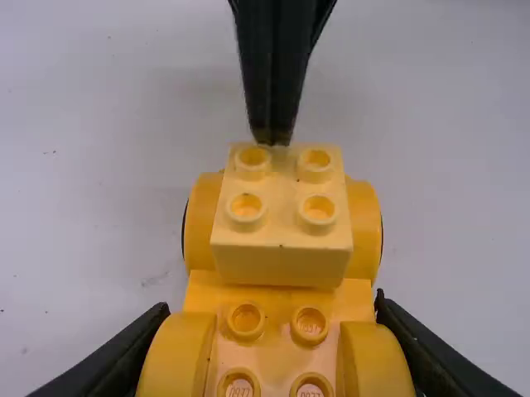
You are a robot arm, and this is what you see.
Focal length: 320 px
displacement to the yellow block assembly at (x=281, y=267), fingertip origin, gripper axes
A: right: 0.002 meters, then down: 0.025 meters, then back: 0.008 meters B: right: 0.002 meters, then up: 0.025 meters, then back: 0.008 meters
B
